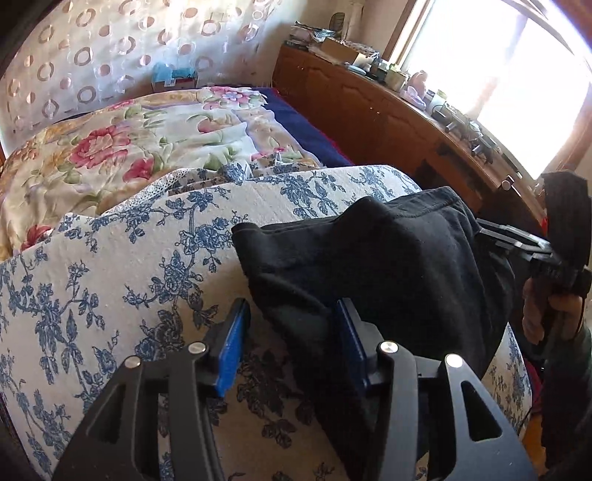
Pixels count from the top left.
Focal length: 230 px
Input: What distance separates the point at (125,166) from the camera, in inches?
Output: approx. 19.0 inches
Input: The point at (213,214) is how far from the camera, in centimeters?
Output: approx. 15.5 centimeters
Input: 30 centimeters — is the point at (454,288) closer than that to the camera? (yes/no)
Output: yes
